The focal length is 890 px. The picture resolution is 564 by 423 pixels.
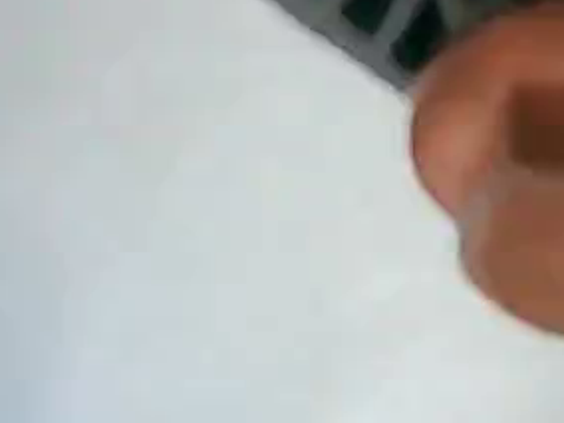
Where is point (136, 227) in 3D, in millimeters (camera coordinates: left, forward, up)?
(27, 170, -3)

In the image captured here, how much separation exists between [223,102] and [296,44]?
0.02 metres

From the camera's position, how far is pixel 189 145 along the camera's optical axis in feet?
0.54

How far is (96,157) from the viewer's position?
0.546 feet

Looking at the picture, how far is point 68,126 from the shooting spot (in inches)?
6.48

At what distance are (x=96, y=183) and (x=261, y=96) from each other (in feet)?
0.11

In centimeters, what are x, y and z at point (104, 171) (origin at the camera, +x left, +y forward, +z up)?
(3.2, 16.7, 0.7)

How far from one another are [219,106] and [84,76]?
0.076 ft

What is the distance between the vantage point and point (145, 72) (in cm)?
16.1

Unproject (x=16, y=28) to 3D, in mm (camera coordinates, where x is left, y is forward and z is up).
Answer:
(44, 160, 30)

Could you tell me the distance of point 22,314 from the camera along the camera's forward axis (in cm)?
17.8

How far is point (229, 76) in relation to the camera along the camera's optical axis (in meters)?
0.16

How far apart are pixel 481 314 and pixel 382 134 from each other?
41 mm

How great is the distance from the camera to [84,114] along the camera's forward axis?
0.16 metres

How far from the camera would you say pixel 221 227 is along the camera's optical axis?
16.9cm

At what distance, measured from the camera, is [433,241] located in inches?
6.59
